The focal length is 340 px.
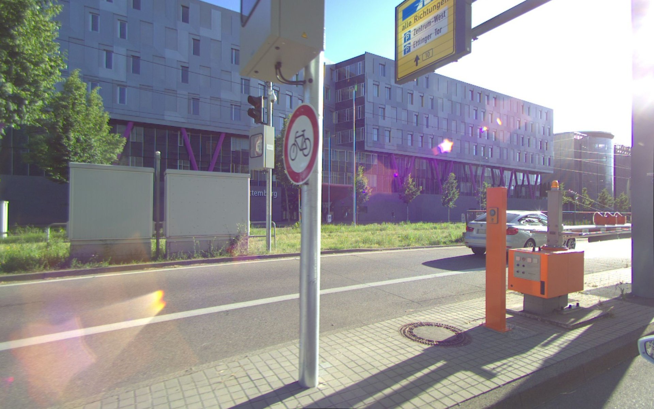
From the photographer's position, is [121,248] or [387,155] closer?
[121,248]

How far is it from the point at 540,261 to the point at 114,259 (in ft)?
27.8

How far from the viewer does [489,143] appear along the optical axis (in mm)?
75019

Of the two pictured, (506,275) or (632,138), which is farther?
(632,138)

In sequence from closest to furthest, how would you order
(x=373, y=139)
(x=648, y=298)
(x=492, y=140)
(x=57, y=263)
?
(x=648, y=298) → (x=57, y=263) → (x=373, y=139) → (x=492, y=140)

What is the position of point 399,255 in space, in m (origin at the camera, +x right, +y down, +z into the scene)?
(2.13, 1.40, 10.21)

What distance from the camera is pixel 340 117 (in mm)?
2338

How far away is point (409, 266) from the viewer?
8283mm

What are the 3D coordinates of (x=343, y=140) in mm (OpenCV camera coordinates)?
(98, -455, 2406)

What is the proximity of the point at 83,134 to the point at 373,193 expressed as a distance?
46.4 metres

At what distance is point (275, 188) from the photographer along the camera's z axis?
49.1 metres

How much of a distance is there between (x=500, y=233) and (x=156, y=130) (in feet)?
152

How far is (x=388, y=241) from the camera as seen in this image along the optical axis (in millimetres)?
12740

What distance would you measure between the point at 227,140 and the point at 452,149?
148 ft

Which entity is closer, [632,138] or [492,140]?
[632,138]

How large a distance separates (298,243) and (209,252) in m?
3.95

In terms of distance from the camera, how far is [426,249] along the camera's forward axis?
38.1 ft

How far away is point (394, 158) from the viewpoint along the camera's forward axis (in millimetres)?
61458

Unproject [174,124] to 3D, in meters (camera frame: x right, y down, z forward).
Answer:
(-19.49, -10.01, 42.20)

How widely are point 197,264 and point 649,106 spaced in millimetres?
9299

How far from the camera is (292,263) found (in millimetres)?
8396

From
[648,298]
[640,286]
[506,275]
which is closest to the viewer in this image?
[506,275]

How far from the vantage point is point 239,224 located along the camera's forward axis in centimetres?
944
